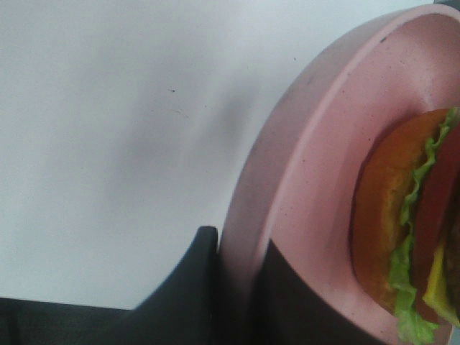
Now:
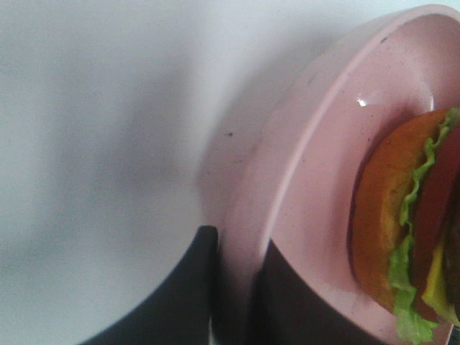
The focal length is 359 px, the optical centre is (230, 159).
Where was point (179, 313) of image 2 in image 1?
on the gripper
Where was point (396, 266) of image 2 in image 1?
moved
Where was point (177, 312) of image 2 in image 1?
on the gripper
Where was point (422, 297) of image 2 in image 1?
moved
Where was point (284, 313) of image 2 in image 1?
on the gripper
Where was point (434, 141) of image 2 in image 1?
moved
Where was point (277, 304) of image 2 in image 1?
on the gripper
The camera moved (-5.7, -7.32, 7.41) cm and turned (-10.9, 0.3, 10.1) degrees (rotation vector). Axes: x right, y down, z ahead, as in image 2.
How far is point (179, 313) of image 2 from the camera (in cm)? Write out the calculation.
Same point in image 1: it moves with the camera, so can't triangulate
Estimated depth ~ 7.0 cm
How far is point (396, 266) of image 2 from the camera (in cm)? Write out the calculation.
Same point in image 1: it moved, so can't triangulate
Estimated depth ~ 14.4 cm
